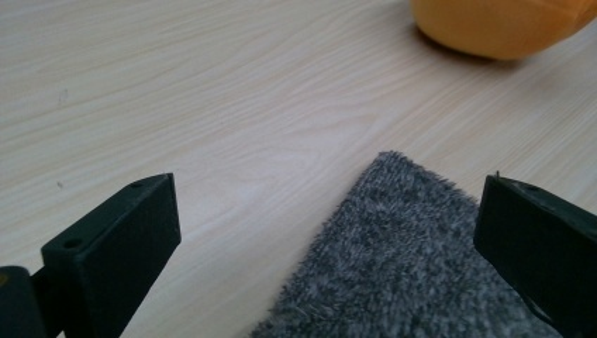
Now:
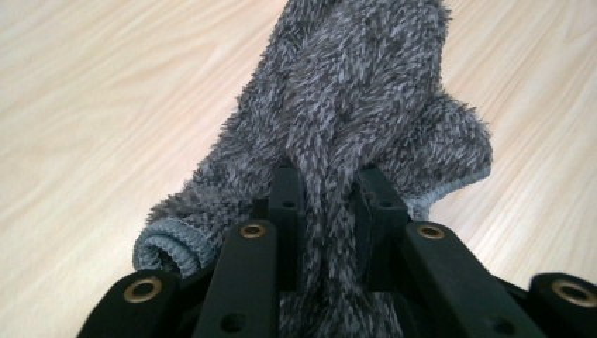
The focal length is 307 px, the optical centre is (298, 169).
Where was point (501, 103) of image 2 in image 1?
out of view
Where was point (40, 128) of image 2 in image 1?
[234, 159]
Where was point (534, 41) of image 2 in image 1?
out of view
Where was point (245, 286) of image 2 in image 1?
on the gripper
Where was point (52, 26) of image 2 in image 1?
[242, 74]
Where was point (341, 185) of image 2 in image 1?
hidden
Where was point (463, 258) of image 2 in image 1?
on the gripper
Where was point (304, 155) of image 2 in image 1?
hidden
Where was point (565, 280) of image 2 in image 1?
on the gripper
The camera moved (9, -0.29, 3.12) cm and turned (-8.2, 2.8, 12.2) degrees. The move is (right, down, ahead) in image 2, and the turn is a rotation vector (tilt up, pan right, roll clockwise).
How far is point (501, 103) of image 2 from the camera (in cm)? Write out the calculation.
In image 1: out of view, so can't triangulate
Estimated depth ≈ 18.1 cm
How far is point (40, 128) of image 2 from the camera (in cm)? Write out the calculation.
In image 1: (234, 159)
Lens distortion: small
Corrected for the turn = (234, 159) rotated by (8.2, -2.8, -12.2) degrees = (212, 130)
Shift in x = 212 − 40 = 172 px
Pixels from centre = 212 − 298 = -86 px
Depth = (focal length × move right − pixels from centre × move ahead) ÷ shift = (307 × 9 − (-86) × 3.12) ÷ 172 = (2763 − (-268.32)) ÷ 172 = 3031.32 ÷ 172 = 17.6 cm
